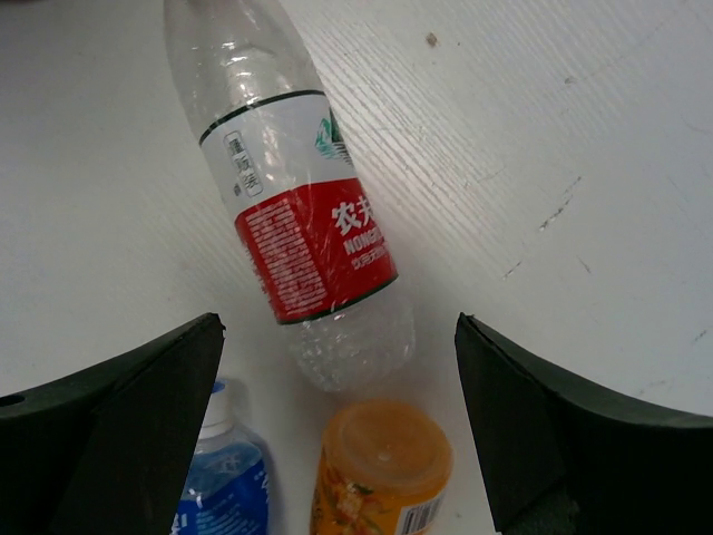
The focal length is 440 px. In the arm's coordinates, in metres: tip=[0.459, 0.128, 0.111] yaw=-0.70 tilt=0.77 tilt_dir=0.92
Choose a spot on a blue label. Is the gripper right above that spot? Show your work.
Blue label: pixel (236, 509)
Where the gripper would land: (345, 303)
Gap right in the picture ≈ -0.056 m
Gap up in the picture ≈ -0.111 m
Picture right, in the arm's axes = (cos(yaw), sin(yaw)) = (cos(-0.70), sin(-0.70)) = (0.765, -0.644)
Picture up, in the arm's axes = (-sin(yaw), cos(yaw)) = (0.644, 0.765)
Move = gap right × picture right + gap up × picture up = -0.056 × (0.765, -0.644) + (-0.111) × (0.644, 0.765) = (-0.114, -0.049) m
New position = tip + move = (0.459, 0.128) + (-0.114, -0.049) = (0.345, 0.079) m
Distance to move = √((-0.114)² + (-0.049)²) = 0.124 m
Lined up (within 0.02 m)? 0.124 ≥ 0.02, so no
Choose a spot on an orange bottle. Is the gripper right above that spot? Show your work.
Orange bottle: pixel (387, 456)
Where the gripper would land: (345, 303)
Gap right in the picture ≈ 0.019 m
Gap up in the picture ≈ -0.072 m
Picture right, in the arm's axes = (cos(yaw), sin(yaw)) = (cos(-0.70), sin(-0.70)) = (0.765, -0.644)
Picture up, in the arm's axes = (-sin(yaw), cos(yaw)) = (0.644, 0.765)
Move = gap right × picture right + gap up × picture up = 0.019 × (0.765, -0.644) + (-0.072) × (0.644, 0.765) = (-0.032, -0.067) m
New position = tip + move = (0.459, 0.128) + (-0.032, -0.067) = (0.427, 0.061) m
Distance to move = √((-0.032)² + (-0.067)²) = 0.074 m
Lined up (within 0.02 m)? 0.074 ≥ 0.02, so no
